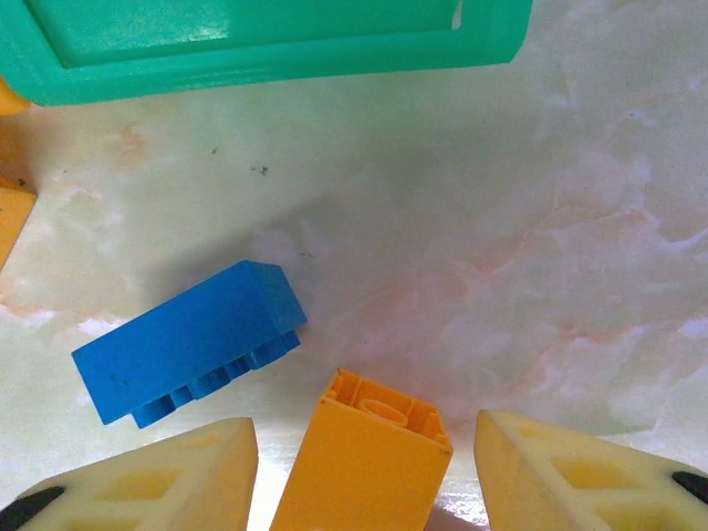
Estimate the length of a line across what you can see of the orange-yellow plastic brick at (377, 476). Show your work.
True size ≈ 3.1 cm
Edge pixels: (301, 447), (435, 498)
Size in the image = √((435 − 301)² + (498 − 447)²) = 143 px
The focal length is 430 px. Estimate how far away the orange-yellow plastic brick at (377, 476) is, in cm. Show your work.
Depth = focal length × true size / size in the image = 430 × 3.1 / 143 = 9.3 cm
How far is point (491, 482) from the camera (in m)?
0.08
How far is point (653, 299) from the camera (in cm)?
12.1
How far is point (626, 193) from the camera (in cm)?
12.2
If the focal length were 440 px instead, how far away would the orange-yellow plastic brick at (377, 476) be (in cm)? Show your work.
Depth = focal length × true size / size in the image = 440 × 3.1 / 143 = 9.5 cm
